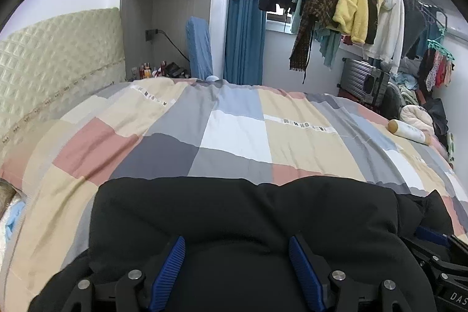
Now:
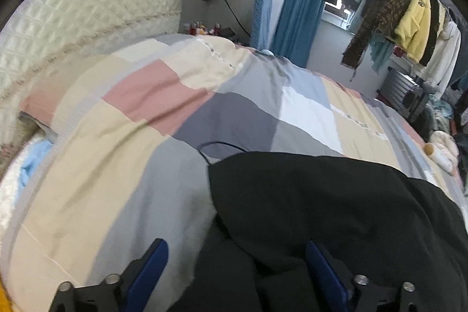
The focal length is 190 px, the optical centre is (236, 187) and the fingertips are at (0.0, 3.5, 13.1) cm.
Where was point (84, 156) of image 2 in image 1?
[44, 213]
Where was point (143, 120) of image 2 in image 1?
[81, 177]
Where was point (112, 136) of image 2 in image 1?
[62, 194]
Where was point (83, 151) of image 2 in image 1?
[43, 208]
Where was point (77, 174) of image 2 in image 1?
[40, 227]
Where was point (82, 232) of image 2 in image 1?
[46, 269]
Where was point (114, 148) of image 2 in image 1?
[62, 204]
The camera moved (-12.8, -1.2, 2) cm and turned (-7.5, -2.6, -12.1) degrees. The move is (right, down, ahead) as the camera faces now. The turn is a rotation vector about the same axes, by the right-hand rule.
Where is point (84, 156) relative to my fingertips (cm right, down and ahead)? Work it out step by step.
In image 1: (44, 213)
Lens distortion: too large to triangulate
Estimated depth ≈ 20.8 cm
Right of the camera ≈ -22.2 cm
Down from the camera ≈ -4.5 cm
Offset = (right, down, depth) - fingertips = (-22.2, -4.5, 20.8) - (0.0, 3.5, 13.1) = (-22.2, -8.0, 7.7) cm
Would the fingertips close on that exact spot? no
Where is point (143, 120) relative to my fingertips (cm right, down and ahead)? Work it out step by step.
In image 1: (81, 177)
Lens distortion: too large to triangulate
Estimated depth ≈ 27.6 cm
Right of the camera ≈ -15.6 cm
Down from the camera ≈ -11.2 cm
Offset = (right, down, depth) - fingertips = (-15.6, -11.2, 27.6) - (0.0, 3.5, 13.1) = (-15.6, -14.7, 14.5) cm
Would the fingertips close on that exact spot? no
